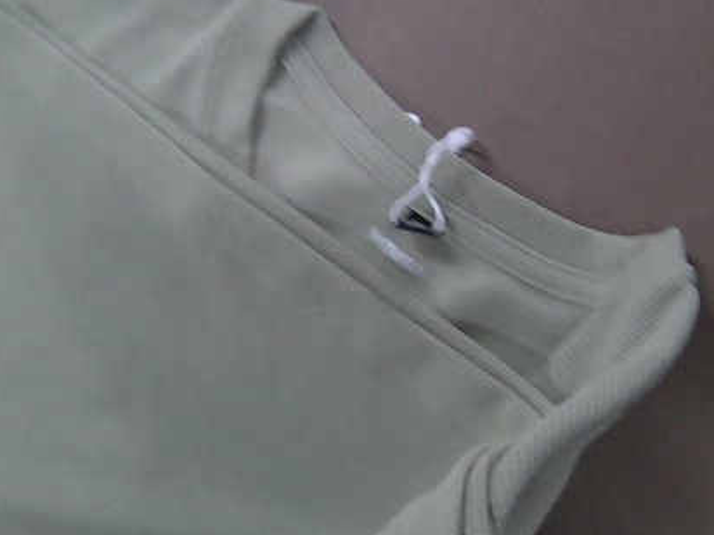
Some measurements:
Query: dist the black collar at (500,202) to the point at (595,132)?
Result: I can't tell, because I don't see any black collar.
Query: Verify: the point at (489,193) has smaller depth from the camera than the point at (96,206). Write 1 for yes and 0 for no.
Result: 1
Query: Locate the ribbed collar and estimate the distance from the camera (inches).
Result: (557,244), 11.1 inches
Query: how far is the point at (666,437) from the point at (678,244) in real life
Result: 2.6 inches.
